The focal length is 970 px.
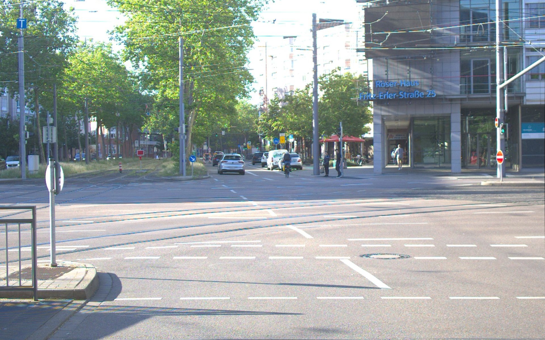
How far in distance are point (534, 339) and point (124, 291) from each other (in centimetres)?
474

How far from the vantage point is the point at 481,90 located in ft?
205

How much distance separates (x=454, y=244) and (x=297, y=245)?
2.63 meters

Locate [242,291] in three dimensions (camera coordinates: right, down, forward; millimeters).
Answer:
(-311, 1391, 10890)

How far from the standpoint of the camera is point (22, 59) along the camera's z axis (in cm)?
6987

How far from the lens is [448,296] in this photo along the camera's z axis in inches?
418

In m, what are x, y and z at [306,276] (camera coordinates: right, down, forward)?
(0.45, 1.37, 12.19)

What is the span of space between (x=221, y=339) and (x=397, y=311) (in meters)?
2.17

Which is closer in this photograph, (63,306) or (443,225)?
(63,306)

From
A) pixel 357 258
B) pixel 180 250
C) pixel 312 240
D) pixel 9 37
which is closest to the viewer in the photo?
pixel 357 258

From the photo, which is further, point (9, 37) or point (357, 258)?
point (9, 37)

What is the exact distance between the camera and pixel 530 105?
62.5 metres

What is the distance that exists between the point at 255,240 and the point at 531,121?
48.5 m

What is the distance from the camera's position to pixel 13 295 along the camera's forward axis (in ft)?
33.2

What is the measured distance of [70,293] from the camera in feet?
33.3

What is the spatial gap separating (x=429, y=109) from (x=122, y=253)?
50.0 metres

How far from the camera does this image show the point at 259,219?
2266 centimetres

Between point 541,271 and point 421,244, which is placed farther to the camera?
point 421,244

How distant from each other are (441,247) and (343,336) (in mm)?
7876

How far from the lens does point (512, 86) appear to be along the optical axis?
2275 inches

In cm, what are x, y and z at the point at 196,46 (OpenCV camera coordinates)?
(-574, -929, 7564)

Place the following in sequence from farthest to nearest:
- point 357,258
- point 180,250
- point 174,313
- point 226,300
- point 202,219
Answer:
point 202,219, point 180,250, point 357,258, point 226,300, point 174,313

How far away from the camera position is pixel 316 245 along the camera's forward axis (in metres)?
16.2
